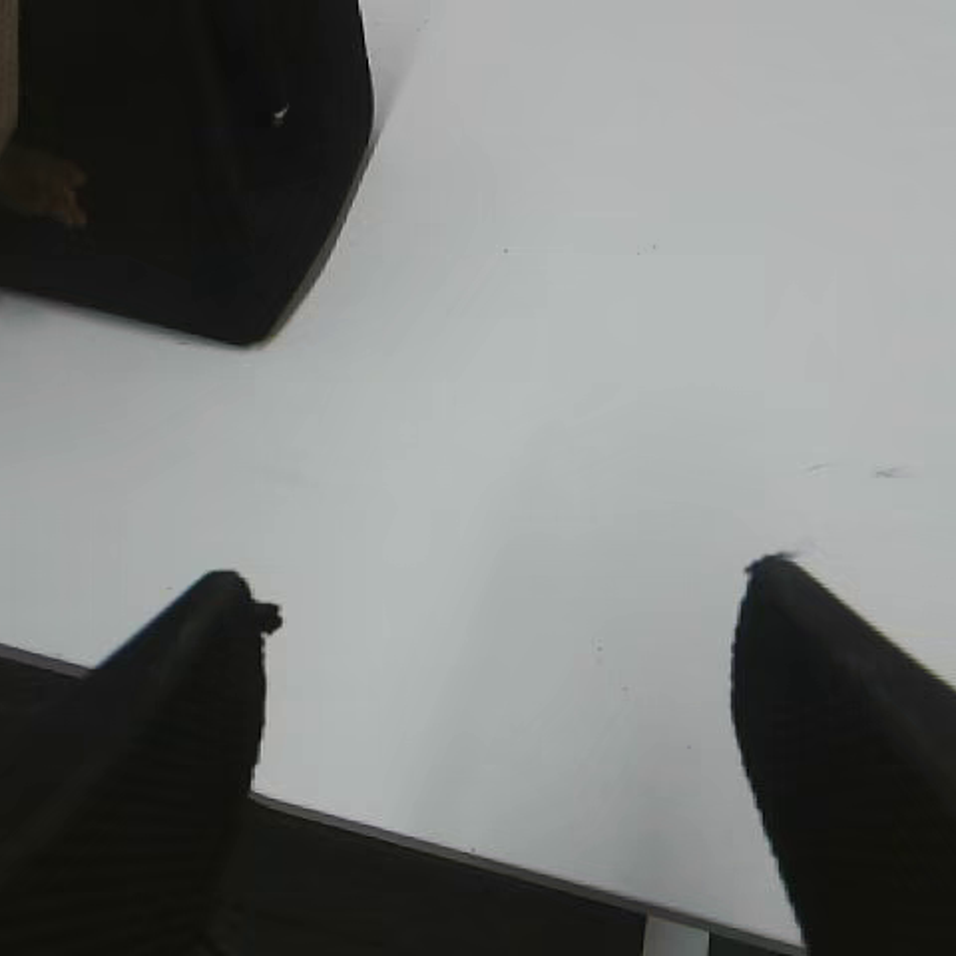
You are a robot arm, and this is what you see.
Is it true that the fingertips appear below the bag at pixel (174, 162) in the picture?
Yes.

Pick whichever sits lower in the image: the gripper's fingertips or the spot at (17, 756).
The spot at (17, 756).

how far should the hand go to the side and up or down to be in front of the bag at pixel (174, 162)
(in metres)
0.115 m to the left, then 0.018 m up.

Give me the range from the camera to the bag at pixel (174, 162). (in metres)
0.357 m.

